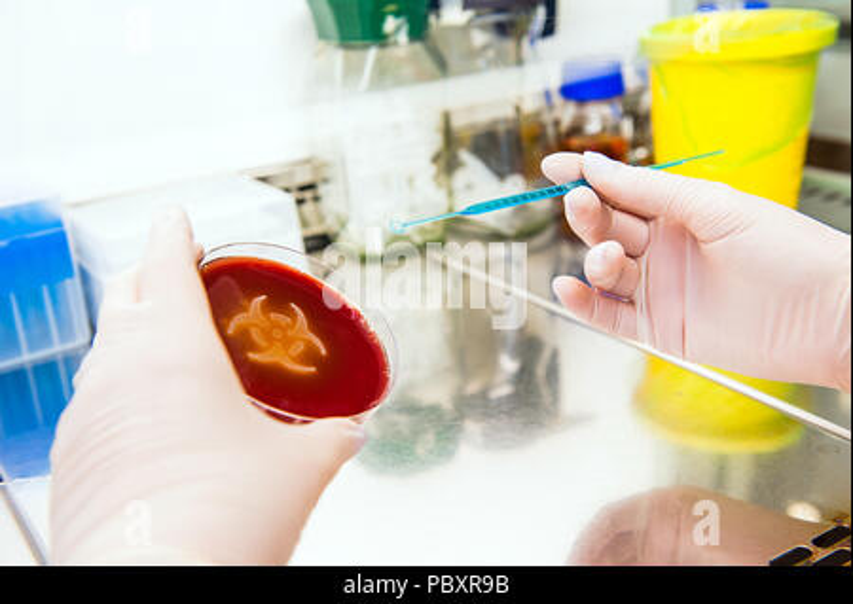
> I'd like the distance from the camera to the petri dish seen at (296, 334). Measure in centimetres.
54.4 centimeters
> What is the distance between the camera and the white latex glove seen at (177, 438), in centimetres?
50.5 centimeters
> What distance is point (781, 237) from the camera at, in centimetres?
57.2 centimeters
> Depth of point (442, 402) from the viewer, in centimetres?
72.5 centimeters
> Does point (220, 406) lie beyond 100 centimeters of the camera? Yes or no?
No
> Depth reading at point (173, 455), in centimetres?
50.3 centimeters
